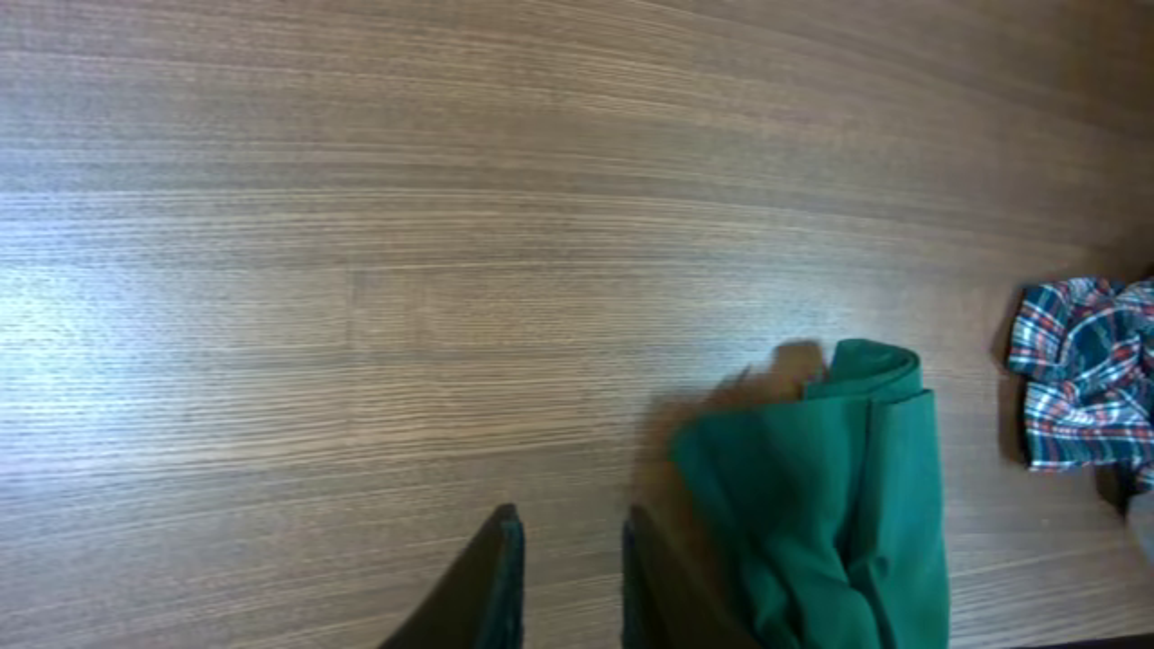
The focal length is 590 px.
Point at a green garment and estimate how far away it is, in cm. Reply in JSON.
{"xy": [812, 471], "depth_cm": 33.5}
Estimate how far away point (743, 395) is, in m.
0.388
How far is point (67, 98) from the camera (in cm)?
27.8
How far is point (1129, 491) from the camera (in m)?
0.497
